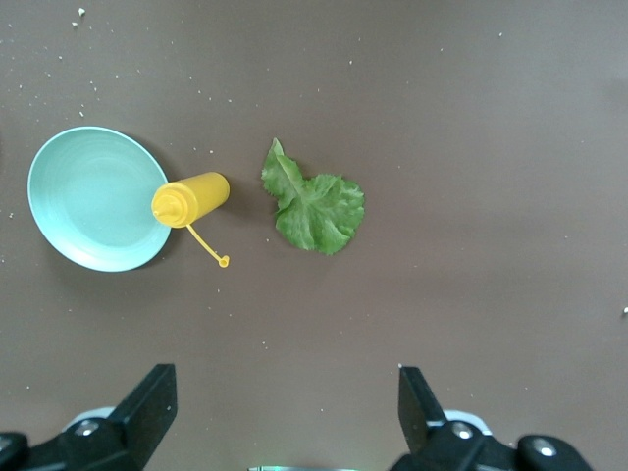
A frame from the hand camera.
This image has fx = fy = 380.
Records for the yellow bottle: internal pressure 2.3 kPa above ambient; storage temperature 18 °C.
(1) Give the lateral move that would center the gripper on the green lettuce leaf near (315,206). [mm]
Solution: It comes to 13 millimetres right.
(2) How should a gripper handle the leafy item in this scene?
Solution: Gently, with minimal gripping force.
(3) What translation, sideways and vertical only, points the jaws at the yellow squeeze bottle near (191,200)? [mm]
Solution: 115 millimetres left and 71 millimetres up, then it's aligned.
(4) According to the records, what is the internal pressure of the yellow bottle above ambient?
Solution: The recorded internal pressure of the yellow bottle is 2.3 kPa above ambient.
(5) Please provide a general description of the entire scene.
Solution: A turquoise plate, a yellow squeeze bottle with an attached cap, and a green leaf rest on a brownish-grey surface scattered with small pale specks. The bottle lies at the edge of the plate, and the leaf is to its right. Two black gripper parts are visible along the lower edge of the view.
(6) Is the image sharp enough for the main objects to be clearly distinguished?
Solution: Yes, the main objects are in reasonably clear focus and are easily distinguished.
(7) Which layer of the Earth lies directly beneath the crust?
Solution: The mantle lies directly beneath the Earth's crust.
